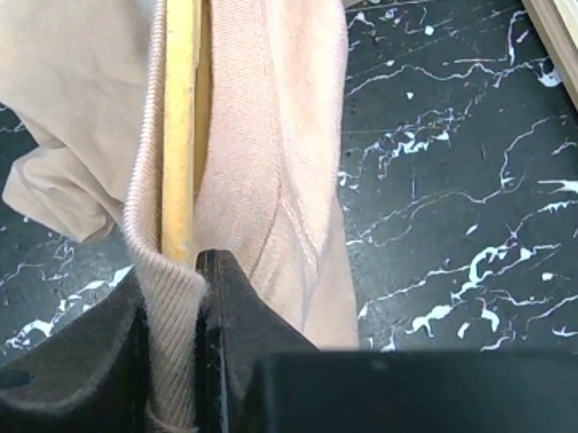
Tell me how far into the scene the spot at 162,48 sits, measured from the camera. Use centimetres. Roughly 11.2cm
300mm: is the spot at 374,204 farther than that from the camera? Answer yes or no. Yes
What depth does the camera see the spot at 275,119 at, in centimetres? Roughly 15.3cm
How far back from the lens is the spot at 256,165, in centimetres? Roughly 14.8cm
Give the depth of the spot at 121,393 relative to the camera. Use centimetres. Roughly 7.8cm
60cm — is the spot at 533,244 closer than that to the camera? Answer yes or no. Yes
